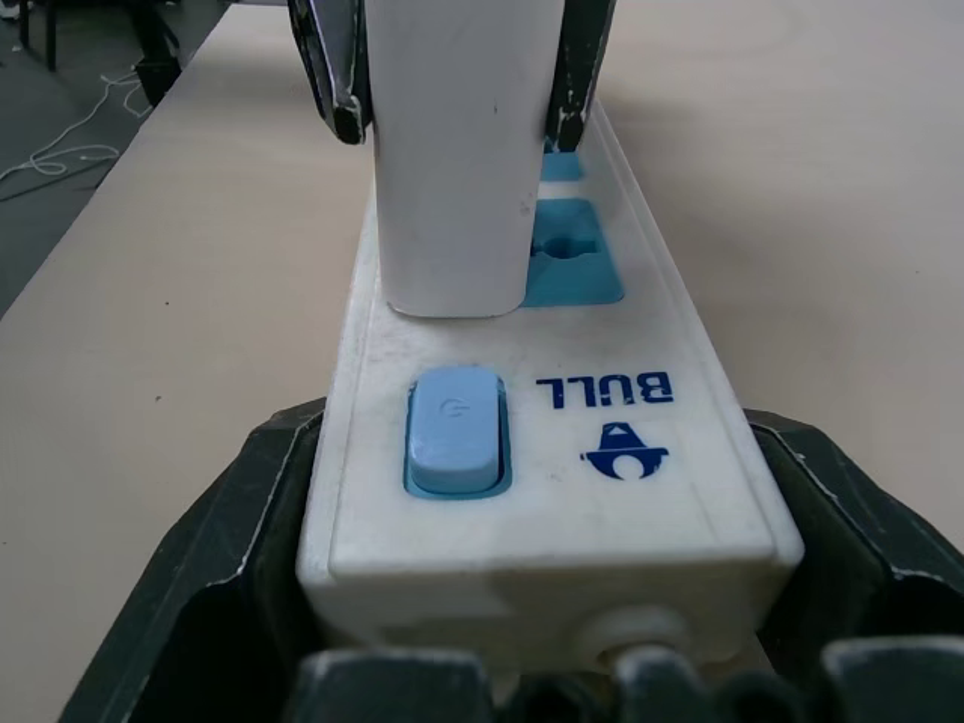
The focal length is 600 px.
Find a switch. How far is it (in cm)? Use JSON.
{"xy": [454, 451], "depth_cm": 6.8}
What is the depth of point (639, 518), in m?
0.065
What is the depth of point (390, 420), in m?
0.075
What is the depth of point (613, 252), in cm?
10.1
